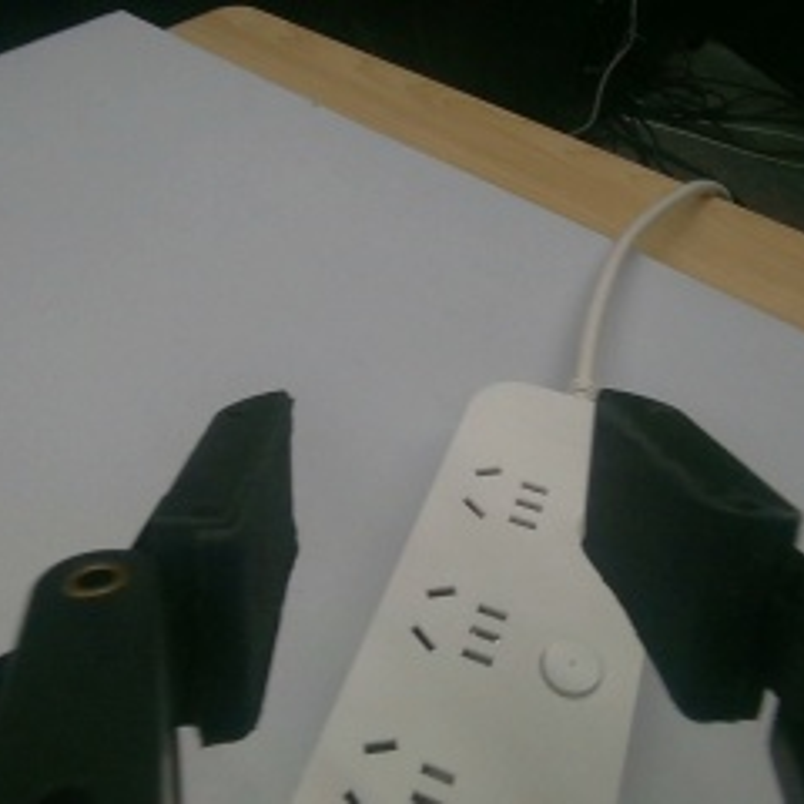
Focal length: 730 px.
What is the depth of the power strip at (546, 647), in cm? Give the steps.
Physical size ≈ 6.4 cm
Edge pixels: (394, 580), (636, 687)
Size in the image = √((636 - 394)² + (687 - 580)²) = 265 px
Depth = focal length × physical size / size in the image = 730 × 6.4 / 265 = 17.6 cm
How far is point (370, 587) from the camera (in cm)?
22.6
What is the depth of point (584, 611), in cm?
18.8
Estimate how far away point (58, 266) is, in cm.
32.8
